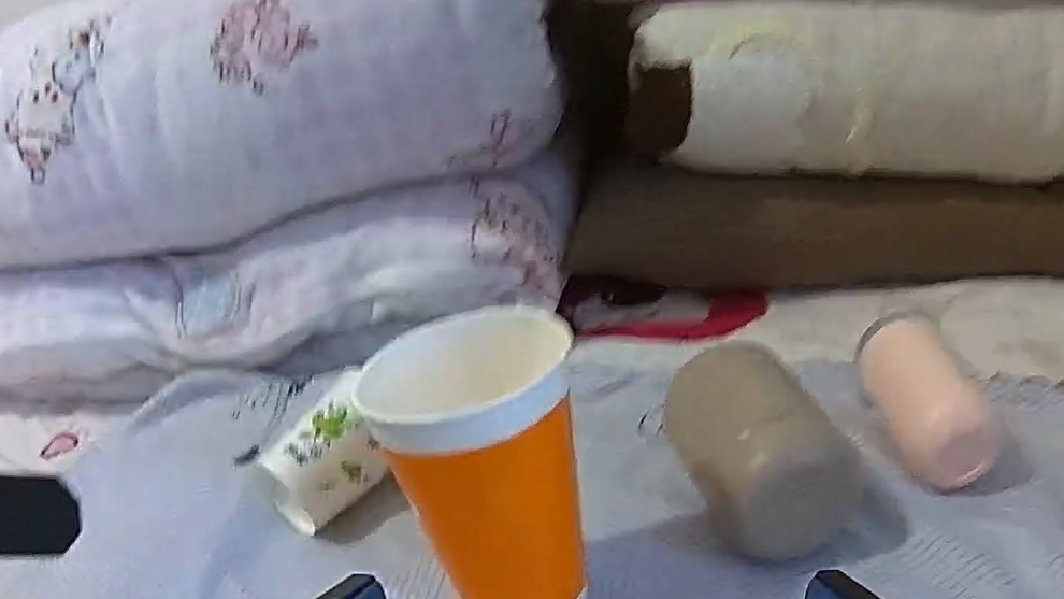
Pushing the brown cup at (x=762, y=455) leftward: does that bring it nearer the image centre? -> yes
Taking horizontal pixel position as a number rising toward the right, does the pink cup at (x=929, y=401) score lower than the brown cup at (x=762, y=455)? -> no
